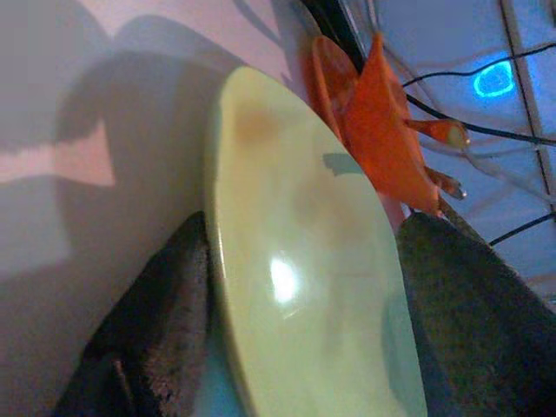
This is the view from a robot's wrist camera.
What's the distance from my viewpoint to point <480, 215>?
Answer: 0.524 metres
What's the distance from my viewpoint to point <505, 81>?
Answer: 0.436 metres
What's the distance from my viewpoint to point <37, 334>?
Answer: 0.071 metres
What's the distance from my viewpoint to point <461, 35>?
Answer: 0.425 metres
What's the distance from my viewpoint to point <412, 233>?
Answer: 0.095 metres
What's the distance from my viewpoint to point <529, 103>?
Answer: 0.441 metres
